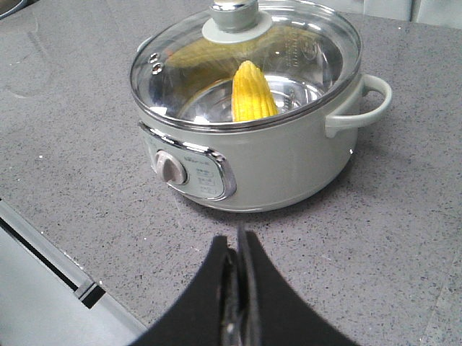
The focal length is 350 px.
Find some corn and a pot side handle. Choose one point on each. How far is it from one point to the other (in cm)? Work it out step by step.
Corn: at (254, 104), depth ≈ 38.4 cm
Pot side handle: at (337, 122), depth ≈ 30.6 cm
Difference across the image ≈ 7.2 cm
Depth difference = 38.4 − 30.6 = 7.8 cm
Total distance = √(difference across the image² + depth difference²) = √(7.2² + 7.8²) = 10.6 cm
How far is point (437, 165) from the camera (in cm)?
40.8
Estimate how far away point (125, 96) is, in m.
0.61
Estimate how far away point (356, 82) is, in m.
0.33
